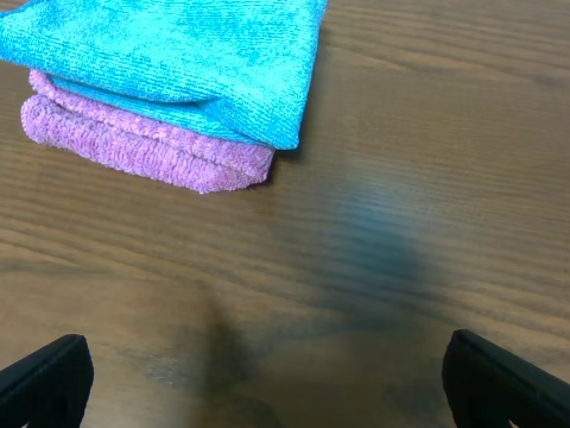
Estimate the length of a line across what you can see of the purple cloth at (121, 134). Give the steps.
True size ≈ 14.1 cm
Edges: (25, 103), (261, 181)
Size in pixels = √((261 − 25)² + (181 − 103)²) = 249 px
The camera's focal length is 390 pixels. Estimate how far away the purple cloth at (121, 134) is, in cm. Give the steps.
Distance from the camera = focal length × true size / size in pixels = 390 × 14.1 / 249 = 22.1 cm
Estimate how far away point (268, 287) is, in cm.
19.2
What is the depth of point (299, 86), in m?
0.196
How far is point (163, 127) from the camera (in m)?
0.204
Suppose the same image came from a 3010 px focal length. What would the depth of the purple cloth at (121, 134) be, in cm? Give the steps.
Distance from the camera = focal length × true size / size in pixels = 3010 × 14.1 / 249 = 170.4 cm
